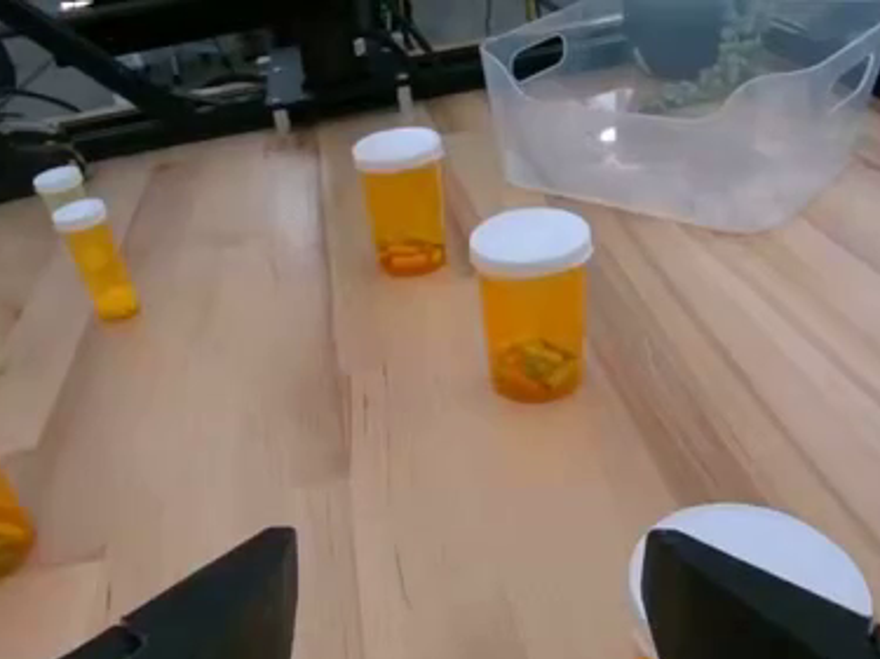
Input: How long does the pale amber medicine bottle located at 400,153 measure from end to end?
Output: 7.4 cm.
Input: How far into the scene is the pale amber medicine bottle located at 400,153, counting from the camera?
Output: 37.3 cm.
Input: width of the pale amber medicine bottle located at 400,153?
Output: 4.0 cm.
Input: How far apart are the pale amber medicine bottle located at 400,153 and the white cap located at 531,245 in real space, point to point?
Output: 12.8 cm.
